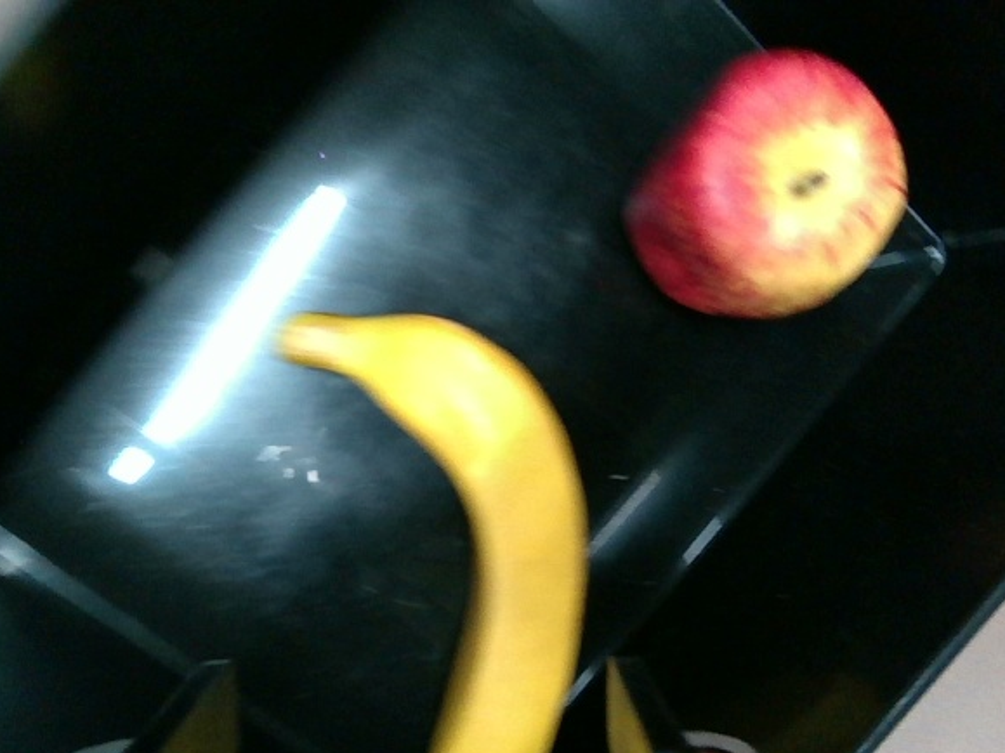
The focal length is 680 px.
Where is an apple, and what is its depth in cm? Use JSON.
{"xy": [766, 183], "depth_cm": 17.0}
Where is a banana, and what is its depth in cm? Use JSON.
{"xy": [499, 538], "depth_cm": 18.4}
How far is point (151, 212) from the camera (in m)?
0.203
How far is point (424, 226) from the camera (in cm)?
22.4
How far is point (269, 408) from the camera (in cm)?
22.5
